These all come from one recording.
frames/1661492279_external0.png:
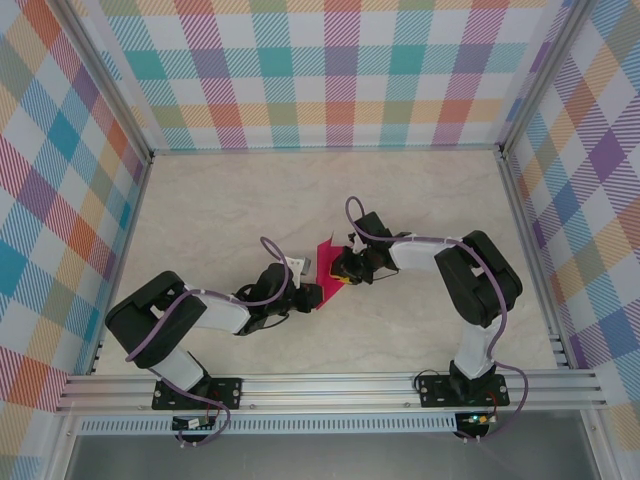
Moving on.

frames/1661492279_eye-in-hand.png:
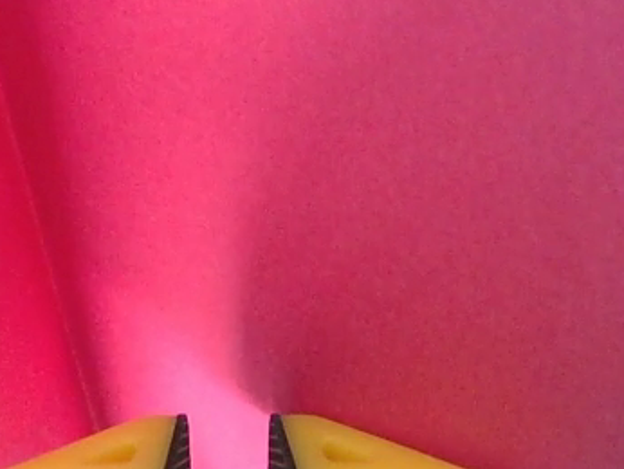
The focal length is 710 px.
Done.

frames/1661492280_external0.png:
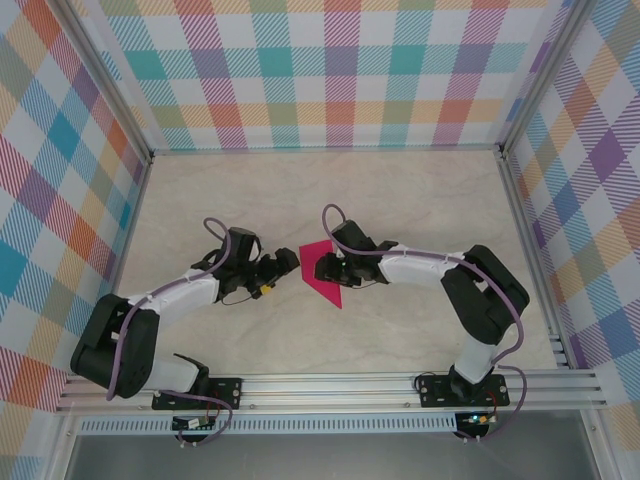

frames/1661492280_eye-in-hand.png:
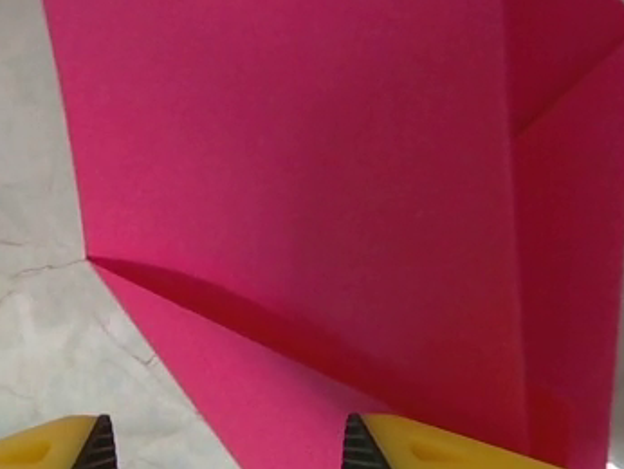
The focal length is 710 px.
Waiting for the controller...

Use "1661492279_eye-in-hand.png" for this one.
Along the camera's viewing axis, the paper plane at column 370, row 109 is 7cm out.
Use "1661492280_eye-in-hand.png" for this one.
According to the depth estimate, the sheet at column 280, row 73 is 11cm from the camera.
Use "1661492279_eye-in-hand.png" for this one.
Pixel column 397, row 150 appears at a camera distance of 7cm.
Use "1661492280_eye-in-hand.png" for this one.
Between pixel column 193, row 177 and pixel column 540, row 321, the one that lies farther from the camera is pixel column 193, row 177.
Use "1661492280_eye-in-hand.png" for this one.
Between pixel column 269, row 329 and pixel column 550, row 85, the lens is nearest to pixel column 550, row 85.
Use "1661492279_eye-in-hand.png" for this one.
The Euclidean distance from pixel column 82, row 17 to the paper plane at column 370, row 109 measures 4cm.
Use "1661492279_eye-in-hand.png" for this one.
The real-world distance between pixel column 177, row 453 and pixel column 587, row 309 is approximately 5cm.
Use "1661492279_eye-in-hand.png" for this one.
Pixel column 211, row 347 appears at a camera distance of 9cm.
